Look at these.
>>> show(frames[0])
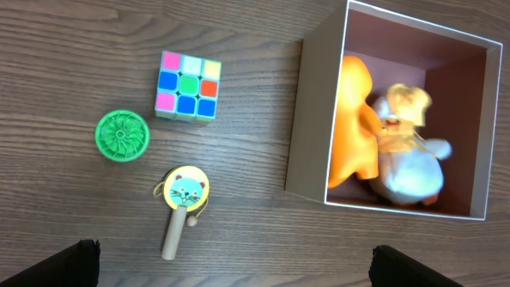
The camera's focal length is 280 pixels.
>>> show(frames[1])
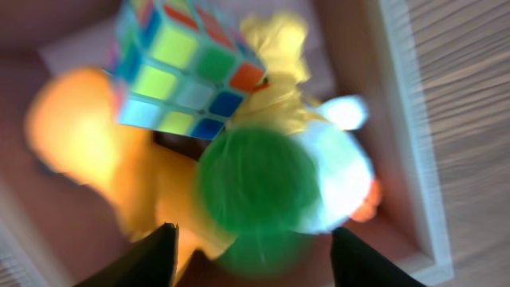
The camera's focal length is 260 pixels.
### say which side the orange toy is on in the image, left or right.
left

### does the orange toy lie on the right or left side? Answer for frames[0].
right

